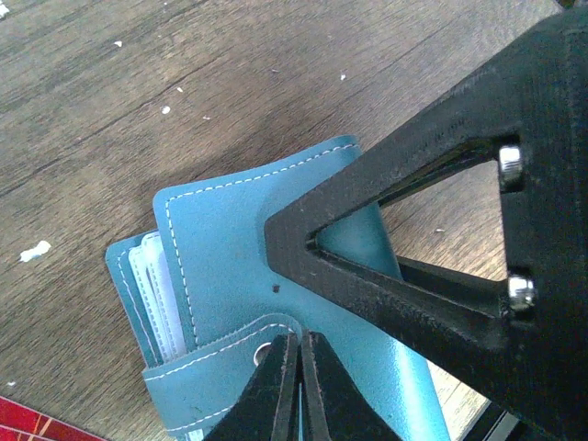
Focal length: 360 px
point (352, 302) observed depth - 8.4 centimetres.
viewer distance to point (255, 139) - 13.3 centimetres.
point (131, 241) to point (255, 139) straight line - 5.6 centimetres.
